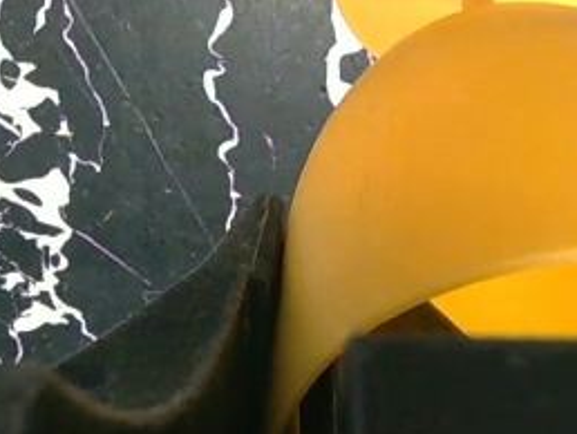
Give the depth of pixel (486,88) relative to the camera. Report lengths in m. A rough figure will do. 0.10
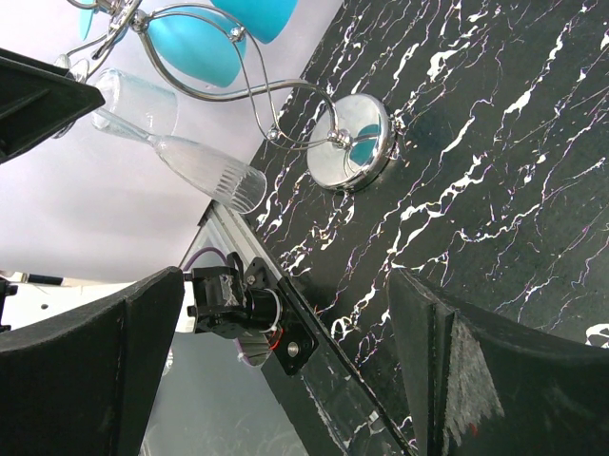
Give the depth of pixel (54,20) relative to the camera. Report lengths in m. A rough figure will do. 0.49
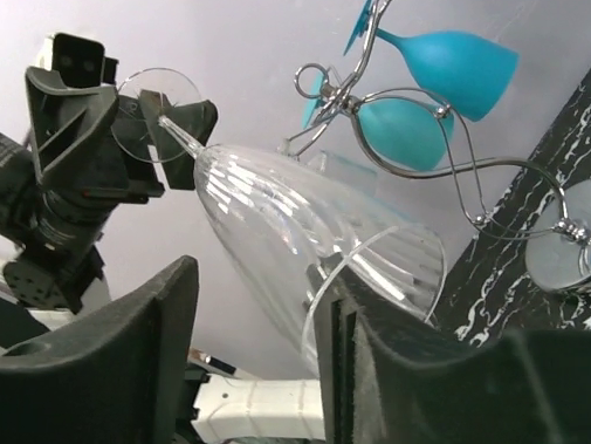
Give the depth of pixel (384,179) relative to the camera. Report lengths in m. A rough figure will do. 0.74
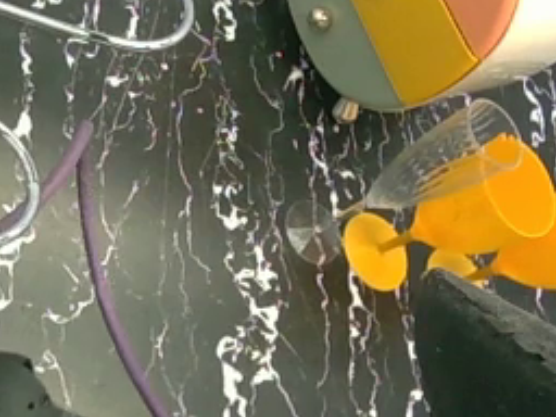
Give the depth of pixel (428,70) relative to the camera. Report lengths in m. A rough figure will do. 0.72
